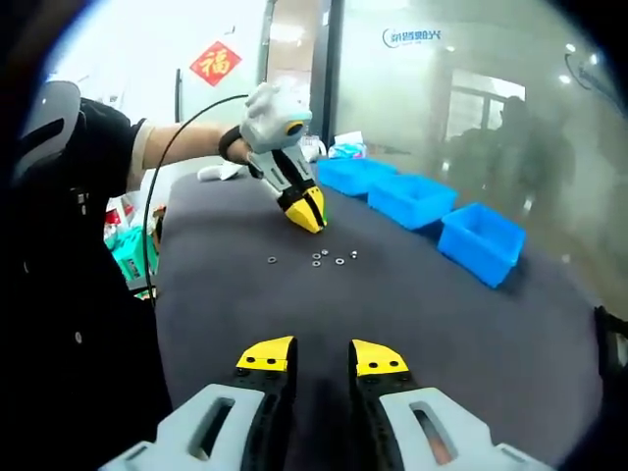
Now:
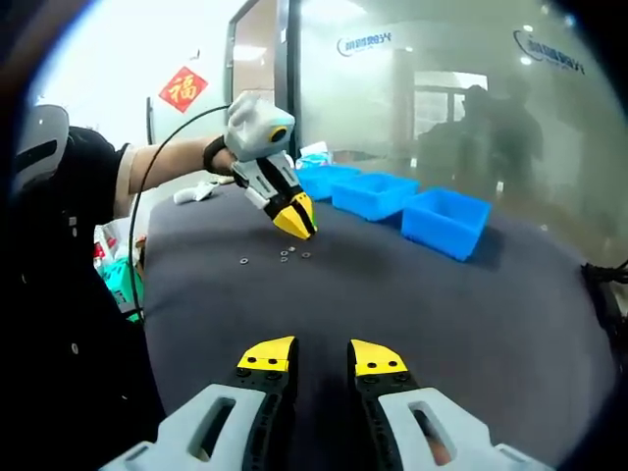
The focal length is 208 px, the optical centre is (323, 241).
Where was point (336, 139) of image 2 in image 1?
[370, 131]
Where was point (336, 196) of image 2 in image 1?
[372, 195]
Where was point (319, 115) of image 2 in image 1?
[356, 103]
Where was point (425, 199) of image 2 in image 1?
[464, 215]
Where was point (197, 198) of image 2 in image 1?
[222, 177]
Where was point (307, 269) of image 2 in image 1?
[338, 277]
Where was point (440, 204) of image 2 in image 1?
[477, 223]
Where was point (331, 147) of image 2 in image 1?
[366, 139]
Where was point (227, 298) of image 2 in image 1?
[248, 301]
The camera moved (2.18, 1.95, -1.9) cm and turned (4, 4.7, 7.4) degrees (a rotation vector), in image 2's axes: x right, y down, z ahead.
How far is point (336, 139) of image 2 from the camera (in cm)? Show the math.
Same point in image 1: (370, 131)
Lens distortion: too large to triangulate
Depth: about 75.6 cm
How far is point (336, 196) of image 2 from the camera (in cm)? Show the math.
Same point in image 1: (372, 195)
Lens distortion: small
Without the rotation = (372, 195) rotated by (-4, -4.7, -7.4) degrees = (349, 206)
Parallax in x = 349 - 336 = 13 px
Pixels from centre = 349 - 323 = 26 px
Depth = (focal length * move right - pixels from centre * move ahead) / parallax = (208 * 2.18 - 26 * (-1.9)) / 13 = (453.44 - (-49.4)) / 13 = 502.84 / 13 = 38.7 cm
